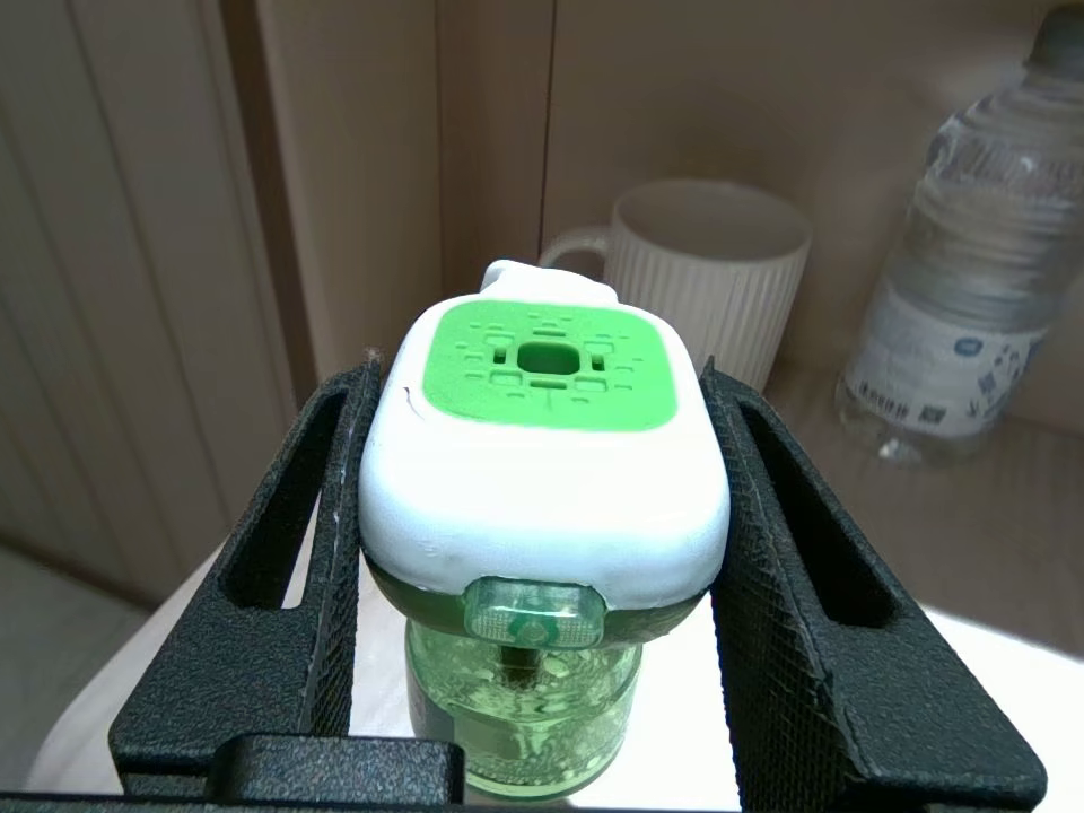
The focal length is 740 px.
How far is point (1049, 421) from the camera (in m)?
0.377
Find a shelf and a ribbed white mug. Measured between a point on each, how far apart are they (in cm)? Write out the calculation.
Shelf: pixel (1047, 508), depth ≈ 33.6 cm
Ribbed white mug: pixel (708, 272), depth ≈ 31.7 cm
Gap in the image plane ≈ 19.3 cm
Depth gap = 33.6 - 31.7 = 1.9 cm
Distance = √(gap in the image plane² + depth gap²) = √(19.3² + 1.9²) = 19.4 cm
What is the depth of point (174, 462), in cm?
86.7
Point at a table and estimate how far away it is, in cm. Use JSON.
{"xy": [1047, 722], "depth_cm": 25.6}
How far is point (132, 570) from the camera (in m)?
1.123
